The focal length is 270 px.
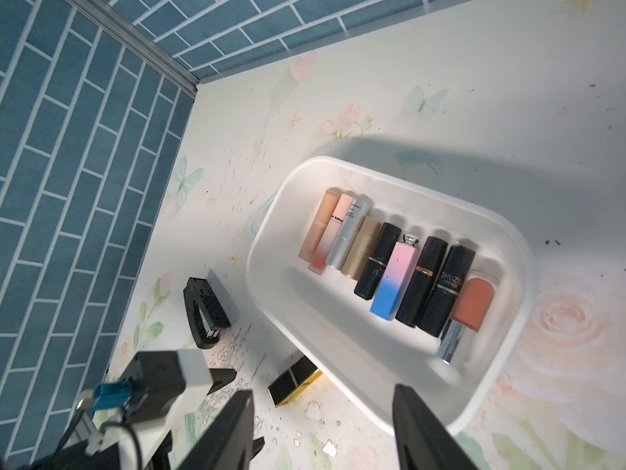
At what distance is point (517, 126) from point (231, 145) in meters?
0.430

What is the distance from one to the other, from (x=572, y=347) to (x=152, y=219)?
2.449 ft

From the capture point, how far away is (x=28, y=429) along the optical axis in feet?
1.697

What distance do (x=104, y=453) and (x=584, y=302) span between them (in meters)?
0.348

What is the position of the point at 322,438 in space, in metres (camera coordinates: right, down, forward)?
(0.010, 0.200, 0.277)

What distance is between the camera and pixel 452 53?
1.032 ft

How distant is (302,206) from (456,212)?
173mm

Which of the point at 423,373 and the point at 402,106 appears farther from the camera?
the point at 402,106

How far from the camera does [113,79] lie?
56.6 cm

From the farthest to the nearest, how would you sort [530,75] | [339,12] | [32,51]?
1. [32,51]
2. [339,12]
3. [530,75]

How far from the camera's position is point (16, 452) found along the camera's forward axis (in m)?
0.506

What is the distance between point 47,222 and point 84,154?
0.452 ft

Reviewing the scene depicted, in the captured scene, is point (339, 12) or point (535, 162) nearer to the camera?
point (535, 162)

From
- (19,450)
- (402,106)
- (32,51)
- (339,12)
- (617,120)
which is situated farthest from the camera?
(19,450)

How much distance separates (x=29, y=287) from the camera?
1.641 ft

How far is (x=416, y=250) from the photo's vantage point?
0.262 metres

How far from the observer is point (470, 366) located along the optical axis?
22.6 centimetres

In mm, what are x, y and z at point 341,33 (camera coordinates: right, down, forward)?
(45, -292, 433)

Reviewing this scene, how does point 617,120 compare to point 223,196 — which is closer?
point 617,120

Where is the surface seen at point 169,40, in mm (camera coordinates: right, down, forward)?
(-293, -370, 571)

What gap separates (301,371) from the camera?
0.289m

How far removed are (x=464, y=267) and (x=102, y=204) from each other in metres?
0.672

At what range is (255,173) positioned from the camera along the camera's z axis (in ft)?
1.478
